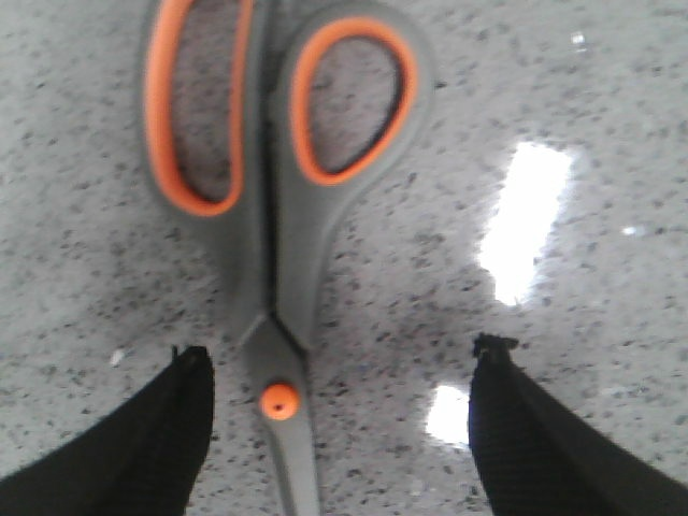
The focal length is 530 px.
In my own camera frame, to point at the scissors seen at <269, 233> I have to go up.
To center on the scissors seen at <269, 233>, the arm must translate left.
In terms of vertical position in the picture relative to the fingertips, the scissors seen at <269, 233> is further up.
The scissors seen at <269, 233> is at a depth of 0.143 m.
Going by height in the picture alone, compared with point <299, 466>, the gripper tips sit higher.
